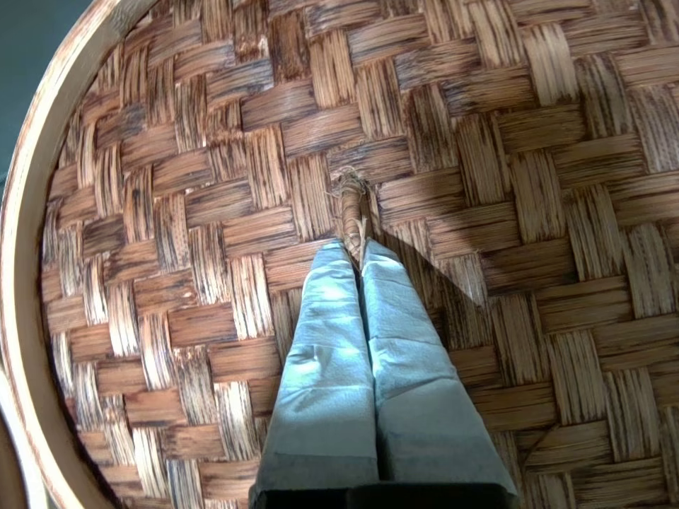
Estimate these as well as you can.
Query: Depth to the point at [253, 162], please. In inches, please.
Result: 6.4 in
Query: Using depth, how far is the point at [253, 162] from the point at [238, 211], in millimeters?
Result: 18 mm
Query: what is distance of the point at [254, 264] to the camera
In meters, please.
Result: 0.163 m
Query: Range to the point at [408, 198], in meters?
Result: 0.154 m
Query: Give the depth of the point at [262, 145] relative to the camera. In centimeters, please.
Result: 16.1 cm
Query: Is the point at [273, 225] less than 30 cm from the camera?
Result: yes
